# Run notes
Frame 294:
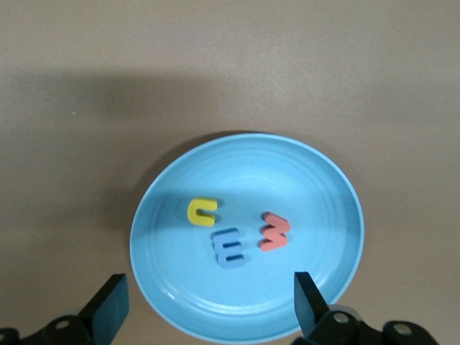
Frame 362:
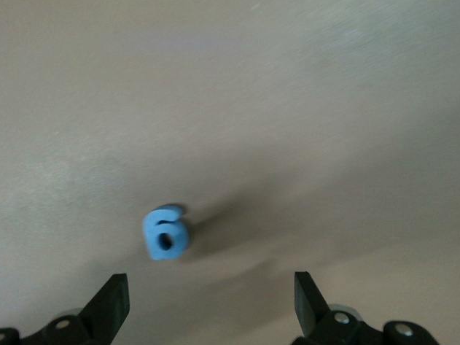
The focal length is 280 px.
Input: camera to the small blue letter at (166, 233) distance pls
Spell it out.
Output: One hundred seventy-nine millimetres
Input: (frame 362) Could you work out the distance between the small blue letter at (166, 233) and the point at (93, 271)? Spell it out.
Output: Sixty-one millimetres
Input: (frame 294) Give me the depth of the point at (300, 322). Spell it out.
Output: One hundred thirty-four millimetres
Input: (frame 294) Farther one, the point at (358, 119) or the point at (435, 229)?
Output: The point at (435, 229)
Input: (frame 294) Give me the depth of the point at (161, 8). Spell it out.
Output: Two hundred four millimetres
